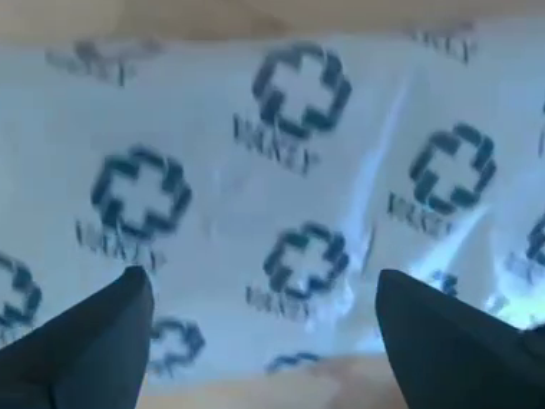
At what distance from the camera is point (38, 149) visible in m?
0.110

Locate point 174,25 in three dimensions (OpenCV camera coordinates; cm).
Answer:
(-3.3, -5.9, 15.0)

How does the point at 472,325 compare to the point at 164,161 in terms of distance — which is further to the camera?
the point at 164,161

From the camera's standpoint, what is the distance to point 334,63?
119 millimetres

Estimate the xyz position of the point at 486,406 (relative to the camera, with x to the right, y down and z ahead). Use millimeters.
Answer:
(33, 31, 75)

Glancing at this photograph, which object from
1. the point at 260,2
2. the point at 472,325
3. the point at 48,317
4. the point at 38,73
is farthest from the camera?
the point at 260,2

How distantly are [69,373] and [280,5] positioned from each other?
0.136 metres

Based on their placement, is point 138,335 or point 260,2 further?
point 260,2

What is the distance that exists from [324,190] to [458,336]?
5.7 centimetres

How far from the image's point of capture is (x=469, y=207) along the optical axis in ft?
0.473

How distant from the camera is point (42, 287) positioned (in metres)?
0.123

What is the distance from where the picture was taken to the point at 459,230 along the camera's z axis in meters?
0.148

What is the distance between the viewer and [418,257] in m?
0.149

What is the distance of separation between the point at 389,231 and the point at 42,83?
10.3cm

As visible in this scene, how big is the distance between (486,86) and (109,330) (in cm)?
11.3

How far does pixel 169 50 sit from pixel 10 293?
0.079m

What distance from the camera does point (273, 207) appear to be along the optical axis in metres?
0.128

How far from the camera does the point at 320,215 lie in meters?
0.132

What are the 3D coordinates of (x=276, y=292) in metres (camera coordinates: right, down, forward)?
(0.001, 0.026, 0.141)

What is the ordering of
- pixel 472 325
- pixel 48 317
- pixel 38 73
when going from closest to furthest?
pixel 472 325, pixel 38 73, pixel 48 317

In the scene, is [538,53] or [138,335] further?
[538,53]

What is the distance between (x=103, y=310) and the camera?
0.073 meters

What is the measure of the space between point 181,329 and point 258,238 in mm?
39
